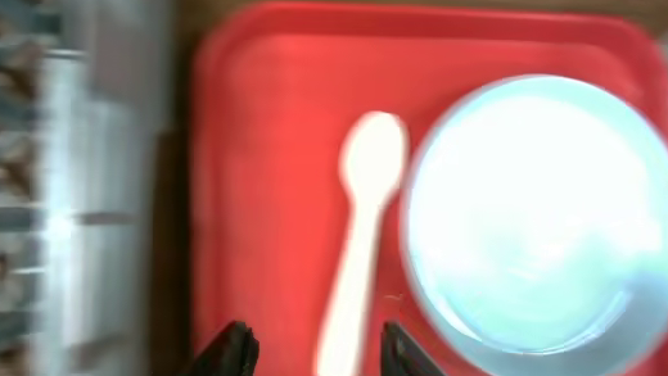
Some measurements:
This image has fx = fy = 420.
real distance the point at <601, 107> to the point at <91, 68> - 11.3 inches.
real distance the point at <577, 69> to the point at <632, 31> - 1.7 inches.
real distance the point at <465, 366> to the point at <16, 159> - 11.1 inches.
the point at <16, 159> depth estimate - 8.4 inches.
